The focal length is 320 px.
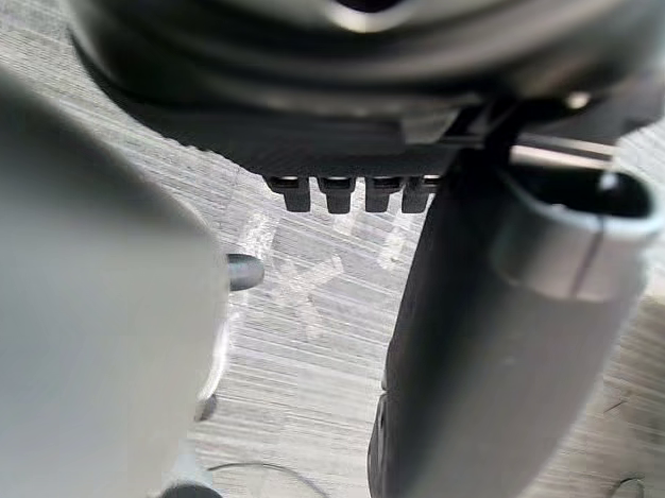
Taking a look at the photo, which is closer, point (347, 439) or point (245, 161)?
point (245, 161)

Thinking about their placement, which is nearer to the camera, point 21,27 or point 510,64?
point 510,64

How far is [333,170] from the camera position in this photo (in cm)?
7.3

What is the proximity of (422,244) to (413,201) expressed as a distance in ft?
0.221

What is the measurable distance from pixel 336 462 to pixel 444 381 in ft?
2.588

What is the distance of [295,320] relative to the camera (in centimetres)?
65.6

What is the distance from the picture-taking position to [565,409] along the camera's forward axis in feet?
0.177

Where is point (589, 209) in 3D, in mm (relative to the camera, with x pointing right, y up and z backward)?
(38, 6, -46)

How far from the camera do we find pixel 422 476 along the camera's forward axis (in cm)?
7.1

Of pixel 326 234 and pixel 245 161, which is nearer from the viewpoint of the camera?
pixel 245 161

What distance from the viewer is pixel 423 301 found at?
0.064 m

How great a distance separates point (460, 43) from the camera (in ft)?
0.131

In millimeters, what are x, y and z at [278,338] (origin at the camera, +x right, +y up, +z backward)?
(-109, -183, -647)

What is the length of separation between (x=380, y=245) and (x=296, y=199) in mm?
547

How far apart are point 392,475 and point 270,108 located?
0.088 meters

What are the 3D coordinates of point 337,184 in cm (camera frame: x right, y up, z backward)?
(0.2, 3.0, -14.9)

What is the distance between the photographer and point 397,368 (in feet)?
0.245

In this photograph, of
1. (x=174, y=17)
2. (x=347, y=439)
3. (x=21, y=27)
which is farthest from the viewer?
(x=347, y=439)

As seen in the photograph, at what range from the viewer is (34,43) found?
0.522 meters

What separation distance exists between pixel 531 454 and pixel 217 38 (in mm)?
88

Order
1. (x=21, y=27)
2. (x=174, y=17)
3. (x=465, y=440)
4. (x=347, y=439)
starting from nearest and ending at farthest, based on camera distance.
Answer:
(x=174, y=17), (x=465, y=440), (x=21, y=27), (x=347, y=439)

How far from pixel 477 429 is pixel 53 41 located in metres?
0.756

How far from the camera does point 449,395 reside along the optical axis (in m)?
0.059
